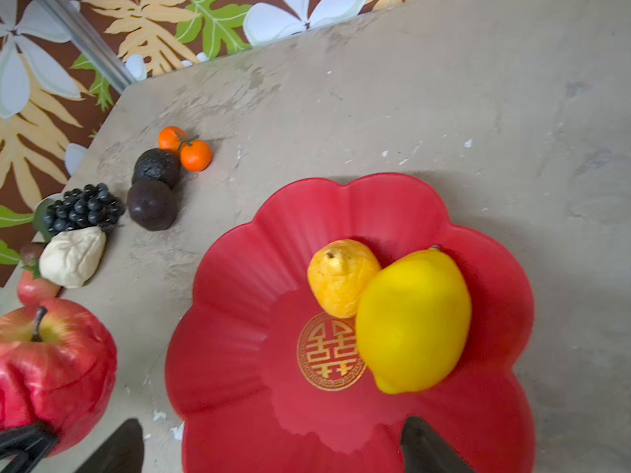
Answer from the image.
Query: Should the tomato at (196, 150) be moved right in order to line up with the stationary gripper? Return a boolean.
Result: true
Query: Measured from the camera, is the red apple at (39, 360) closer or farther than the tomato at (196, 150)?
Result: closer
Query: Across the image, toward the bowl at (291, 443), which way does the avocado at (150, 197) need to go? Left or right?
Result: right
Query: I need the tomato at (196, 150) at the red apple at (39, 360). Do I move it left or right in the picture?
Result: left
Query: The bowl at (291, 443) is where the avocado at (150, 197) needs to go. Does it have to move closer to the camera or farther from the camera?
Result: closer
